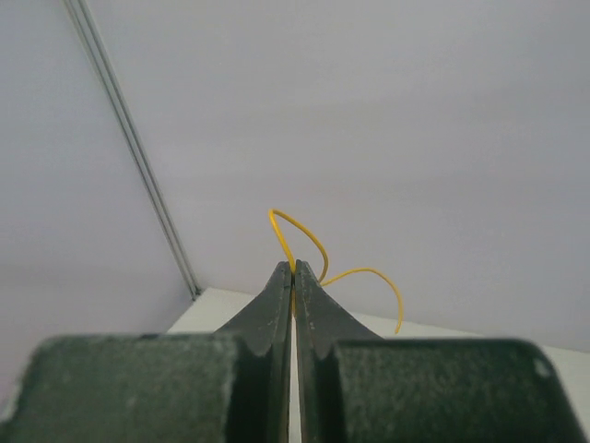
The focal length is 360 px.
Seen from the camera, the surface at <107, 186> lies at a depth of 95.9 cm.
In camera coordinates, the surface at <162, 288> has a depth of 115.5 cm.
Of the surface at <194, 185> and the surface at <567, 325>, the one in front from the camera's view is the surface at <567, 325>.
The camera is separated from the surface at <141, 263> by 107.5 cm.
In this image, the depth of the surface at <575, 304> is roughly 72.2 cm.
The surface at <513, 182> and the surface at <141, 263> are 97.9 cm apart.
